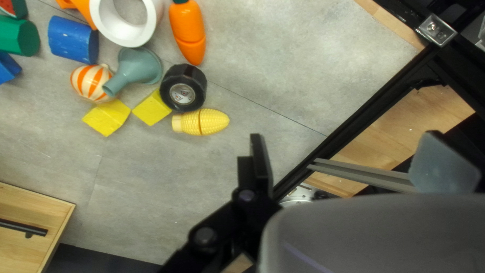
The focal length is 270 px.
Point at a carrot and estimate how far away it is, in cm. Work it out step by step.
Pixel: (189, 30)
Opposite edges: (174, 36), (204, 29)
Apparent span = √((204 - 174)² + (36 - 29)²) = 31 px
Physical span ≈ 3.3 cm
Depth = focal length · physical span / apparent span = 270 · 3.3 / 31 = 28.7 cm
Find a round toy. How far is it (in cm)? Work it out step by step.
Pixel: (89, 84)
Opposite edges: (90, 65), (93, 101)
Apparent span = √((93 - 90)² + (101 - 65)²) = 36 px
Physical span ≈ 4.1 cm
Depth = focal length · physical span / apparent span = 270 · 4.1 / 36 = 30.8 cm
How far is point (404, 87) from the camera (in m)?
0.33
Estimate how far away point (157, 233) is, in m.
0.64
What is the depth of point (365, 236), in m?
0.07
